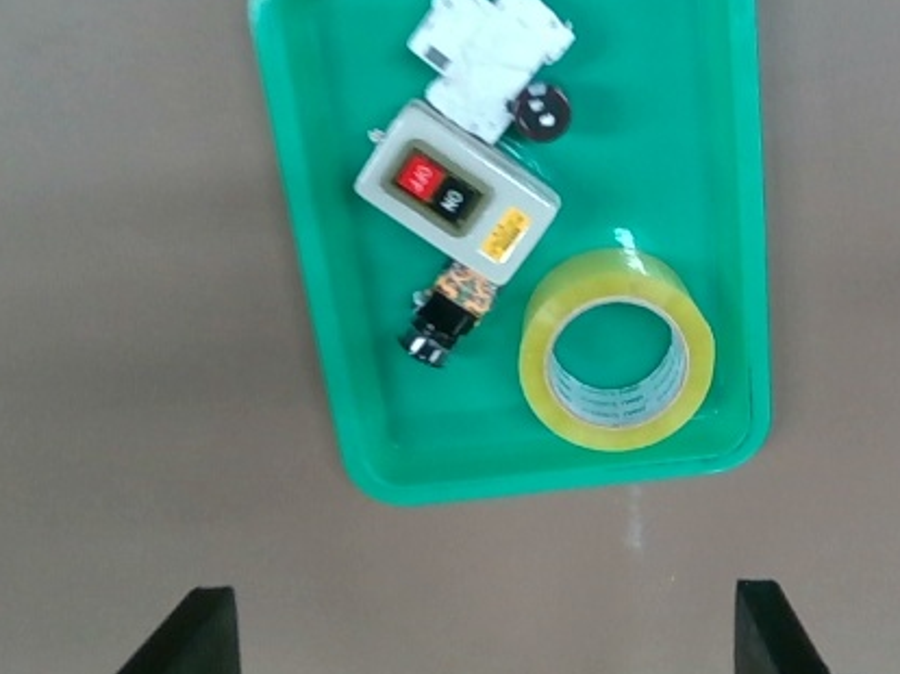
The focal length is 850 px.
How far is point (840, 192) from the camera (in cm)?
49.8
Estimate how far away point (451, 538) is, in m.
0.566
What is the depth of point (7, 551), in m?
0.563
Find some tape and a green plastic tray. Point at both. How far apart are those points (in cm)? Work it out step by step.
Tape: pixel (635, 414), depth ≈ 49.9 cm
Green plastic tray: pixel (655, 168), depth ≈ 49.1 cm
Difference across the image ≈ 14.5 cm
Depth difference = 49.9 - 49.1 = 0.8 cm
Distance = √(difference across the image² + depth difference²) = √(14.5² + 0.8²) = 14.5 cm
